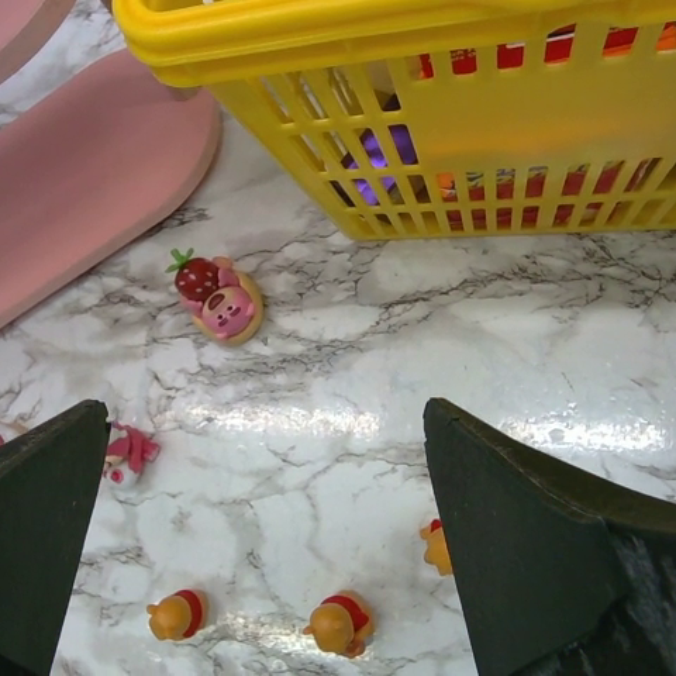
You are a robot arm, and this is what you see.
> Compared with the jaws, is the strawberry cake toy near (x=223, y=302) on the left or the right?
left
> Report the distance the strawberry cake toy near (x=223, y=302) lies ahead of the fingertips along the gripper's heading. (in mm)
187
